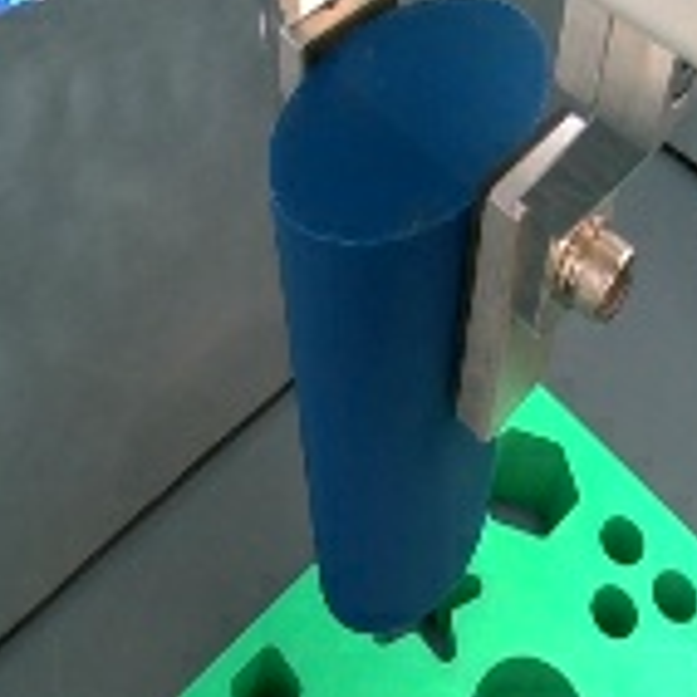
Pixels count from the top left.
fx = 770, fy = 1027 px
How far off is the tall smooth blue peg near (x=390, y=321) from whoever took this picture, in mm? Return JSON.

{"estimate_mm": 124}

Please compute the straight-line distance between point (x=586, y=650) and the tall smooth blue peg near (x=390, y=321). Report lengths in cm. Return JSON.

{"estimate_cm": 26}

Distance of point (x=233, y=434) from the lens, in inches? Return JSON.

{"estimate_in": 19}

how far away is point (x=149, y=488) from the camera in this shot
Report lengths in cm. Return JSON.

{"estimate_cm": 44}

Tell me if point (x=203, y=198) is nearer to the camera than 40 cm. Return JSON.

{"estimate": false}

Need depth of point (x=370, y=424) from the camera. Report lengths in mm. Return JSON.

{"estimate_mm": 139}

